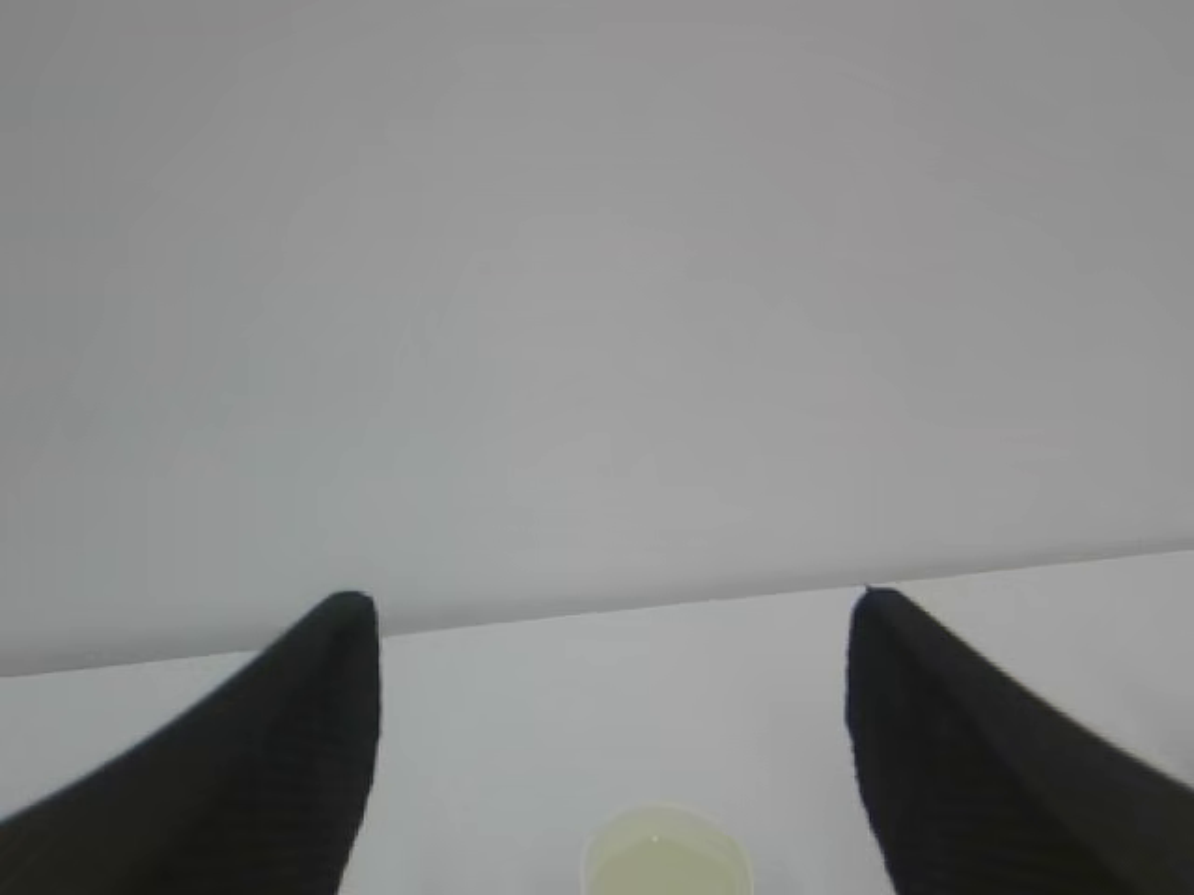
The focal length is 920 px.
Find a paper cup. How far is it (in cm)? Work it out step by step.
Position in the image: (668, 853)
Edge pixels: (588, 850), (741, 850)
Size in pixels = 741 - 588 = 153 px
Actual size ≈ 6.0 cm
Distance = focal length · actual size / size in pixels = 920 · 6.0 / 153 = 36.1 cm
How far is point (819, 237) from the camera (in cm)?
56.1
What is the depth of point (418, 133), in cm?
47.9
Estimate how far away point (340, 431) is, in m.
0.549
